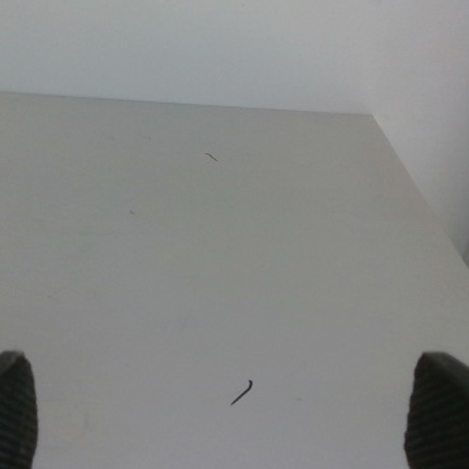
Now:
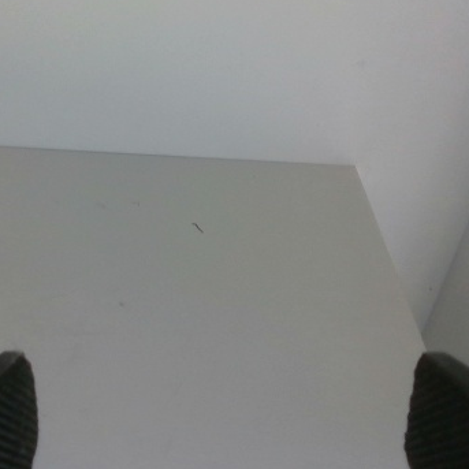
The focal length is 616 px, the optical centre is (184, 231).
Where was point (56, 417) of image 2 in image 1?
[61, 299]
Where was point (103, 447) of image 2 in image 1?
[112, 325]
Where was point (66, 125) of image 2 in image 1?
[76, 68]
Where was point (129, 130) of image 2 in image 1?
[140, 74]
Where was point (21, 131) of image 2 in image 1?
[30, 76]
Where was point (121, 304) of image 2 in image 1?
[131, 212]
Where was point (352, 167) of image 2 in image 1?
[369, 116]
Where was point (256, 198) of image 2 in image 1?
[271, 136]
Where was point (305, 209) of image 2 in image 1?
[323, 145]
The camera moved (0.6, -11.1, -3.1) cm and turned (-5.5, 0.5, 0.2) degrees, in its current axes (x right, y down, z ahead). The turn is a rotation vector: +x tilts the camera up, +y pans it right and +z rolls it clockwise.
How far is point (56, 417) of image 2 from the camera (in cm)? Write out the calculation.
Match in image 1: (61, 299)
Lens distortion: small
With the camera's turn undone = (61, 299) rotated by (5.5, -0.5, -0.2) degrees = (56, 240)
Shift in y = 240 - 417 = -177 px
Pixels from centre = 240 - 231 = 9 px
Depth = (focal length * move down - pixels from centre * move ahead) / shift = (616 * (-11.1) - 9 * (-3.1)) / (-177) = (-6837.6 - (-27.9)) / (-177) = -6809.7 / (-177) = 38.5 cm
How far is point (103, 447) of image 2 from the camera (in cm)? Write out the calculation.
Match in image 1: (112, 325)
Lens distortion: small
With the camera's turn undone = (112, 325) rotated by (5.5, -0.5, -0.2) degrees = (108, 266)
Shift in y = 266 - 447 = -181 px
Pixels from centre = 266 - 231 = 35 px
Depth = (focal length * move down - pixels from centre * move ahead) / shift = (616 * (-11.1) - 35 * (-3.1)) / (-181) = (-6837.6 - (-108.5)) / (-181) = -6729.1 / (-181) = 37.2 cm
